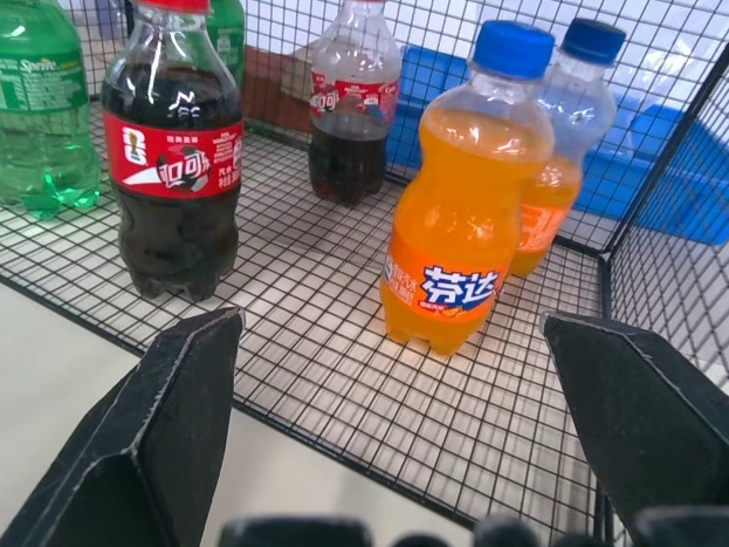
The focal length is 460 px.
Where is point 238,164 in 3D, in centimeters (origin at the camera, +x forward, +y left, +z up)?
(24.4, 6.7, 5.8)

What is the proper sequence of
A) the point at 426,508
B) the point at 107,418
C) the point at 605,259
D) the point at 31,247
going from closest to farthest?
the point at 107,418 < the point at 426,508 < the point at 31,247 < the point at 605,259

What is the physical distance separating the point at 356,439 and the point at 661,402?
0.164 metres

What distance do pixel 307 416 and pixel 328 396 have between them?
1.6 centimetres

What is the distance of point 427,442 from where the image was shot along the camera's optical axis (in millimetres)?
219

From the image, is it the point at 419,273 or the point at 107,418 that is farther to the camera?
the point at 419,273

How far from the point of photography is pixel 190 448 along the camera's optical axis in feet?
0.226

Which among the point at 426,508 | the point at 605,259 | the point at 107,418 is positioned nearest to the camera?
the point at 107,418

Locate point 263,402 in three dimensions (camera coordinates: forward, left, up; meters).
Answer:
(0.219, 0.048, -0.061)

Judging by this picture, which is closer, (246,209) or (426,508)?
(426,508)

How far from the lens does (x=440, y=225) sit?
0.717 feet

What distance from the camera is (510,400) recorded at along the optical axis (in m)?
0.249

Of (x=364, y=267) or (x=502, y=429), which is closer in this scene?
(x=502, y=429)

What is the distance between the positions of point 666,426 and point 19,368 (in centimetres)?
25.1

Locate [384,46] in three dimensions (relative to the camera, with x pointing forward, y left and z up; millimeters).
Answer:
(329, -14, 162)

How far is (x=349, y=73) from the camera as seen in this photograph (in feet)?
1.055

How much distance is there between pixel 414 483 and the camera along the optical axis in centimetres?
20.2

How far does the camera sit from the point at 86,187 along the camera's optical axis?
12.22 inches

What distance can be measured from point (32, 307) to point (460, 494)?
23.4cm

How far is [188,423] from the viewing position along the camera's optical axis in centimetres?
6.9

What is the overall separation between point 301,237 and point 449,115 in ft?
0.547

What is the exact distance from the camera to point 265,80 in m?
0.463
